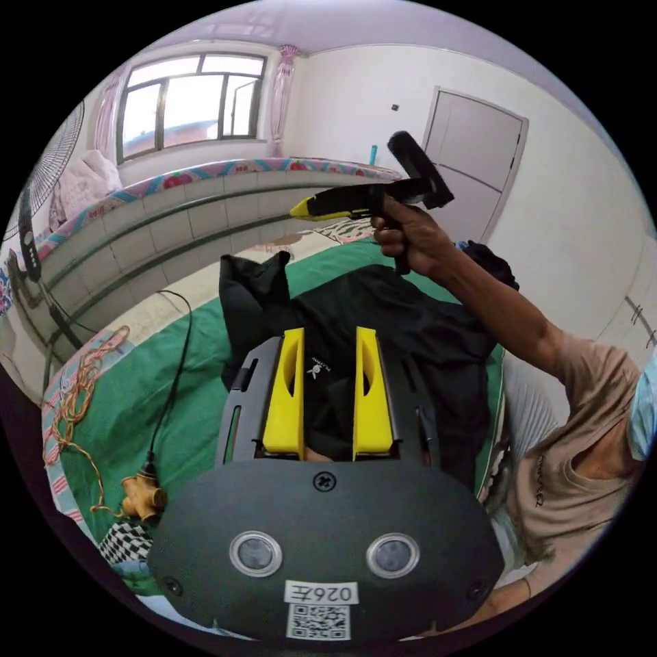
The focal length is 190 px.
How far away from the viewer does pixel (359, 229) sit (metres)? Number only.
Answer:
0.964
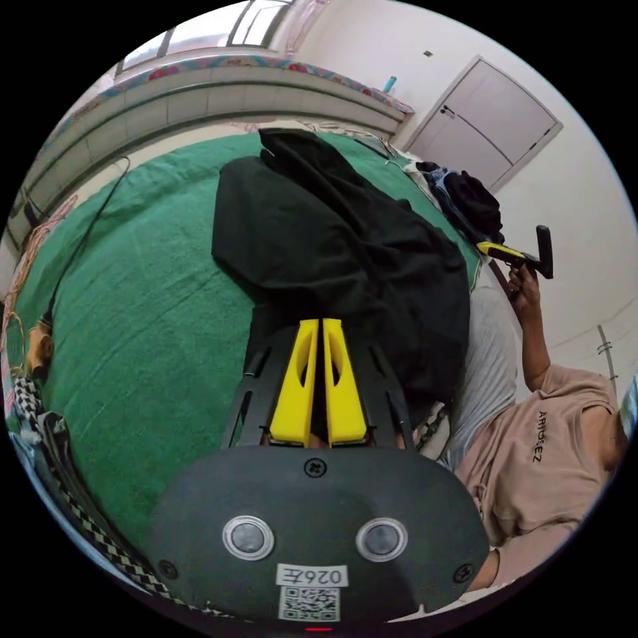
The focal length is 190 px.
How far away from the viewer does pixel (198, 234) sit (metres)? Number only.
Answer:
0.209
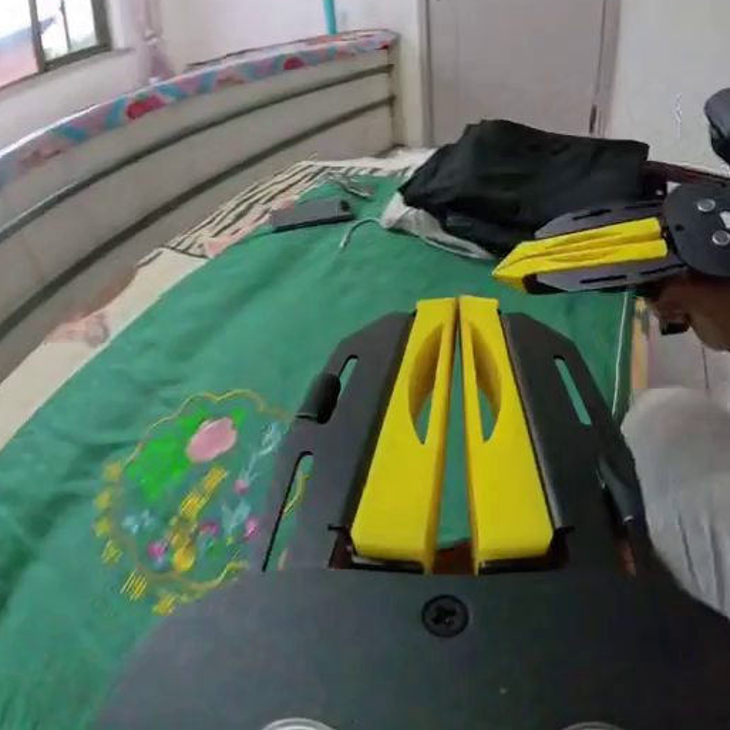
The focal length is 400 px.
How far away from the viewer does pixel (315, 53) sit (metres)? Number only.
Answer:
1.542
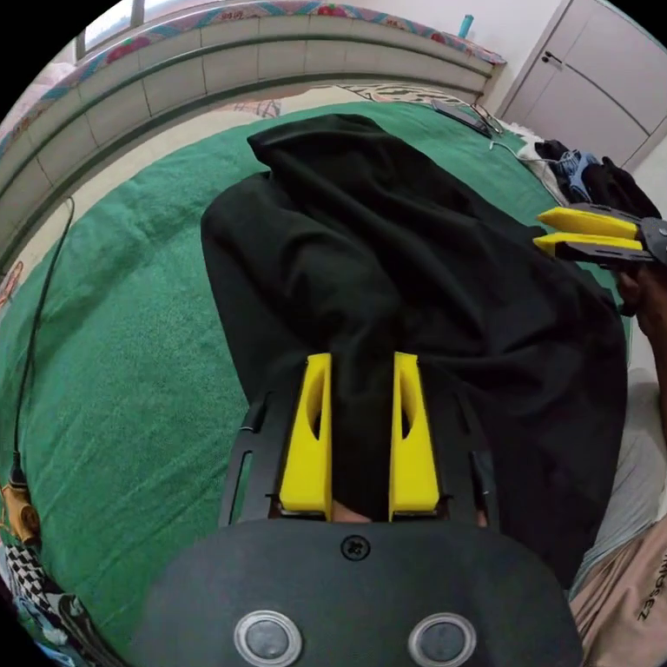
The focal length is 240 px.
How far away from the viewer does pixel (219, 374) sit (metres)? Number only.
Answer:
0.173
